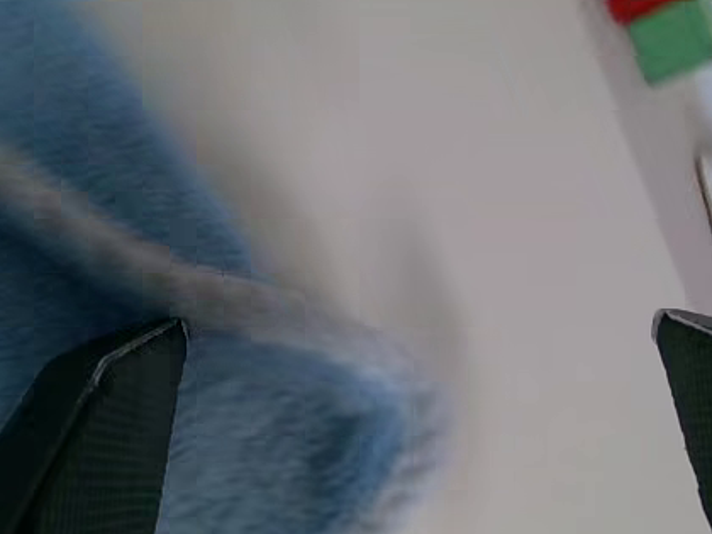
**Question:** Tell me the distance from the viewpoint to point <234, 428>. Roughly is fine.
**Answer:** 0.10 m

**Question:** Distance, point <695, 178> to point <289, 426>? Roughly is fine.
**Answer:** 0.45 m

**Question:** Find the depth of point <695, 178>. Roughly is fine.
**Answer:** 0.48 m

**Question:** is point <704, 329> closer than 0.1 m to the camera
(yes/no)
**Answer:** yes

